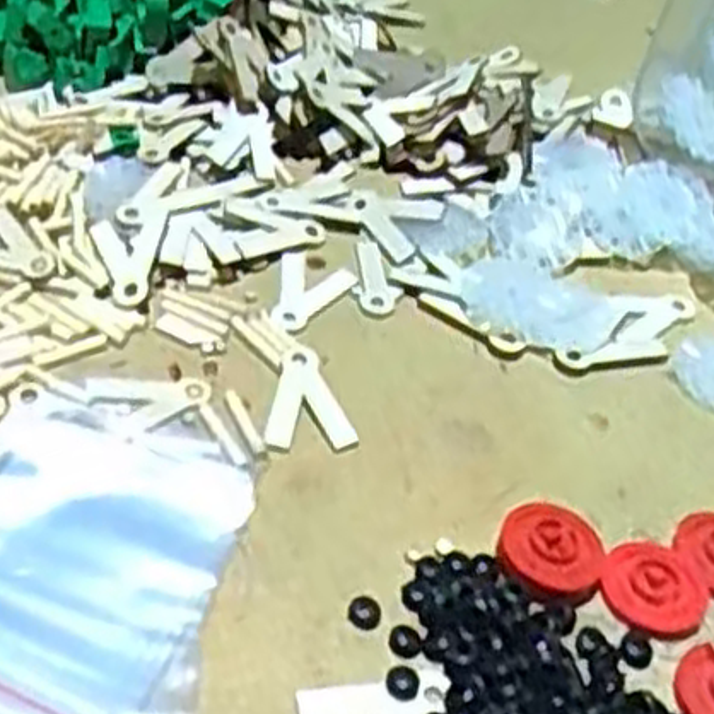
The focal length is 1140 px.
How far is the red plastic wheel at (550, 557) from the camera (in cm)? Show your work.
Edge pixels: (496, 551), (605, 551)
Physical span ≈ 3.5 cm
Apparent span = 605 − 496 = 109 px
Distance = focal length × physical span ÷ apparent span = 1140 × 3.5 ÷ 109 = 36.6 cm
